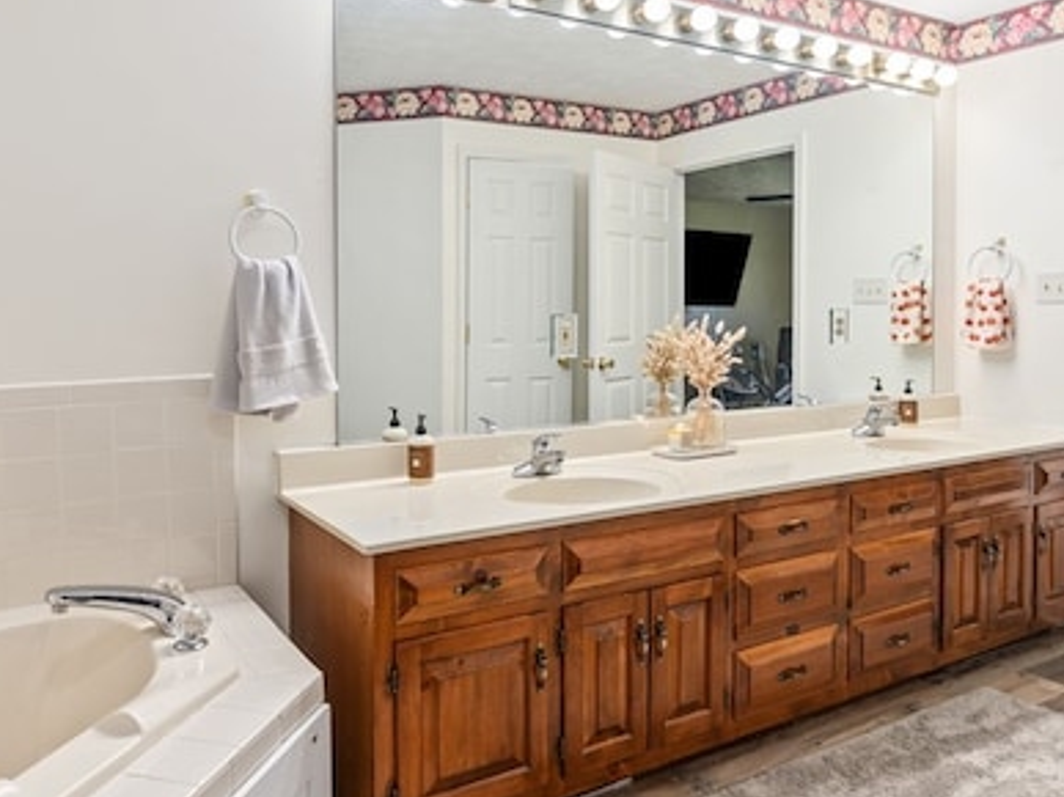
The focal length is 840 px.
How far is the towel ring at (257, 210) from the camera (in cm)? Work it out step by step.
Edges: (228, 238), (301, 238)
True size ≈ 19.2 cm
Apparent size = 301 - 228 = 73 px
Depth = focal length · true size / apparent size = 840 · 19.2 / 73 = 220.9 cm
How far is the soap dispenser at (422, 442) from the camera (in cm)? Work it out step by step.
Edges: (420, 413), (420, 481)
True size ≈ 18.8 cm
Apparent size = 481 - 413 = 68 px
Depth = focal length · true size / apparent size = 840 · 18.8 / 68 = 232.2 cm
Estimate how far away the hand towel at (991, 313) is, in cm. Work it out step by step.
Edges: (988, 276), (988, 351)
True size ≈ 30.3 cm
Apparent size = 351 - 276 = 75 px
Depth = focal length · true size / apparent size = 840 · 30.3 / 75 = 339.4 cm
